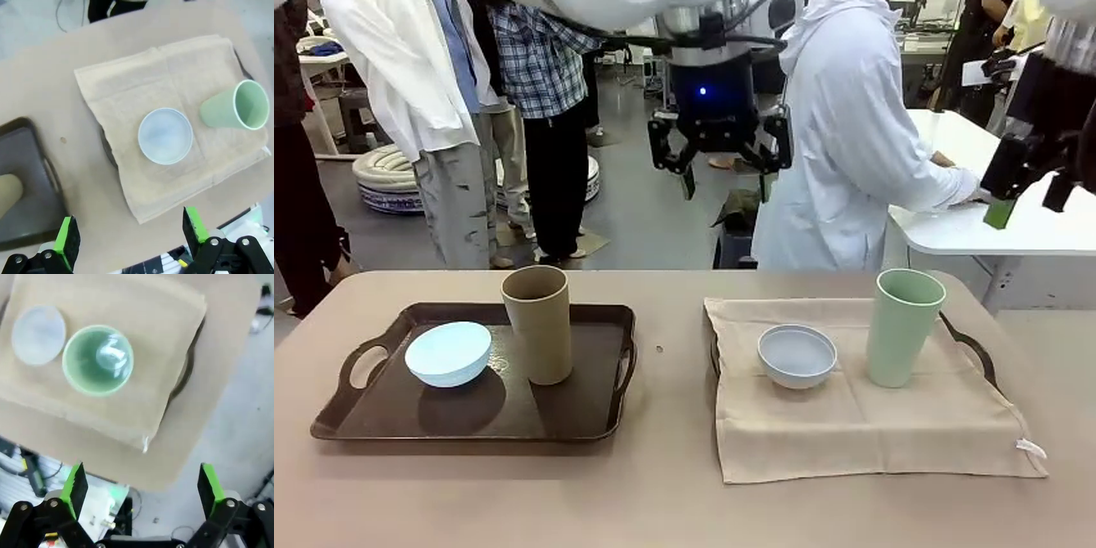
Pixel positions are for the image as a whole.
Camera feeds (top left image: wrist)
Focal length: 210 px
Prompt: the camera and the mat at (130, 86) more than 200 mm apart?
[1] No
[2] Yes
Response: 2

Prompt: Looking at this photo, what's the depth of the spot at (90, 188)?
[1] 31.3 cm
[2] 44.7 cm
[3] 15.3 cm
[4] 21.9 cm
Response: 2

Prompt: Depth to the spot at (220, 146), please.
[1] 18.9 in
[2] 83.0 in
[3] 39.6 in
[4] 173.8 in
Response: 1

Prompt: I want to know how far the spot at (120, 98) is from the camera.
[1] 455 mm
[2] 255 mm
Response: 1

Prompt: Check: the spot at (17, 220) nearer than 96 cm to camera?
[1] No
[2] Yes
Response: 2

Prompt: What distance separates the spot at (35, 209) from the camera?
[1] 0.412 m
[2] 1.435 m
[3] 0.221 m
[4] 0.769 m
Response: 1

